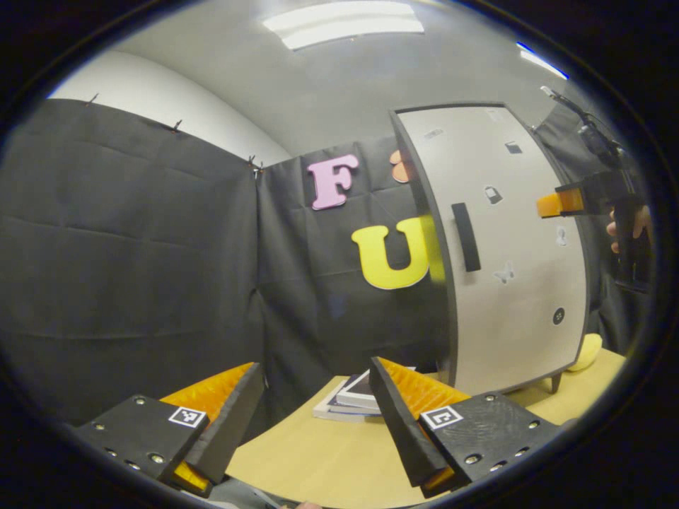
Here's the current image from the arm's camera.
Estimate depth: the cabinet near <501, 247>. In cm, please.

~38.6 cm

I want the one farther from the camera, the surface at <315, 269> or the surface at <183, 216>.

The surface at <315, 269>

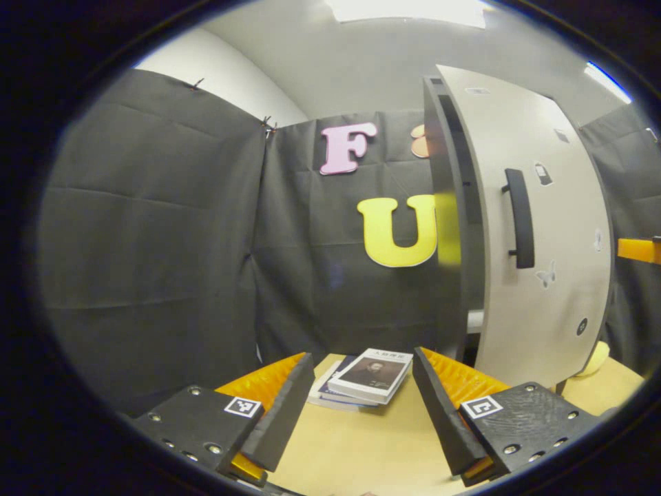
Estimate depth: the books near <364, 377>. In cm, please.

~14.2 cm

I want the one farther from the camera, the surface at <313, 91> or the surface at <216, 241>.

The surface at <313, 91>

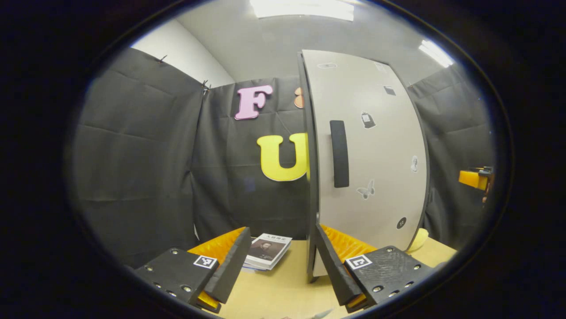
Estimate depth: the surface at <177, 177>. In cm, please.

~21.5 cm

I want the one farther from the camera, the surface at <231, 149> or the surface at <217, 71>.

The surface at <217, 71>

